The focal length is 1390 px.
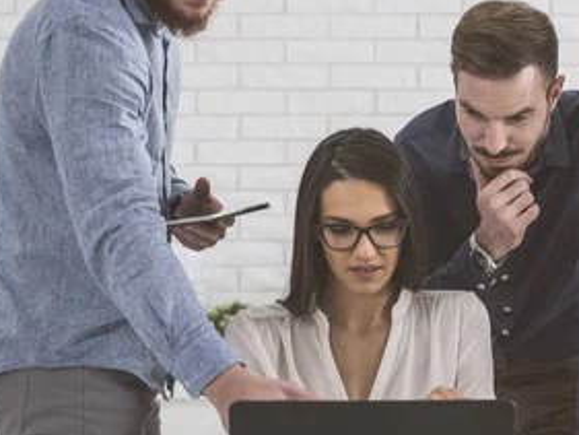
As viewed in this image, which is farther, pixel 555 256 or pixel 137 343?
pixel 555 256

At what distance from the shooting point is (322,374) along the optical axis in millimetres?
2220

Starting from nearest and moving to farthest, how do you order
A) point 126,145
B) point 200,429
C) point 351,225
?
point 126,145
point 351,225
point 200,429

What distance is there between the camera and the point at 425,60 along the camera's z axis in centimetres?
430

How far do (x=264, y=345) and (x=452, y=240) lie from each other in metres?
0.47

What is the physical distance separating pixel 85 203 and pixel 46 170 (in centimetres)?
18

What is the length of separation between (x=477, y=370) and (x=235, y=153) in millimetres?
2173

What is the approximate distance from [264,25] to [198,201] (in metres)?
2.08

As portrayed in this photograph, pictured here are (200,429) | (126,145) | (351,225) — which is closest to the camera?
(126,145)

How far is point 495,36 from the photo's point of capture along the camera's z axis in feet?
7.15

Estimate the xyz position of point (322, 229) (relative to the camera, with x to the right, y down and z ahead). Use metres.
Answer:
(0.05, 0.02, 2.23)

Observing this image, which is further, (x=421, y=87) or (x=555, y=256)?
(x=421, y=87)

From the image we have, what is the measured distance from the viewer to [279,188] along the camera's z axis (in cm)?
431

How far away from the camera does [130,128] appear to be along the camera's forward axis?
74.1 inches

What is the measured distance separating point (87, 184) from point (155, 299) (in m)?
0.19

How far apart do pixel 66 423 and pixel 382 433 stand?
1.98 ft

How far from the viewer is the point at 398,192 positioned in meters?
2.24

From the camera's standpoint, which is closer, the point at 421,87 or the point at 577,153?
the point at 577,153

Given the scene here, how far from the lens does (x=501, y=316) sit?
99.8 inches

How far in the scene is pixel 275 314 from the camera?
2251 mm

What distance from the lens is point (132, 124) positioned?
1.89 m

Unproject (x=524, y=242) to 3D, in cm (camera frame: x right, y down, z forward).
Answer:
(42, 4, 245)

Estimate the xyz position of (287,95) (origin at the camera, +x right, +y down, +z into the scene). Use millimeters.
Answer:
(-6, -376, 4322)
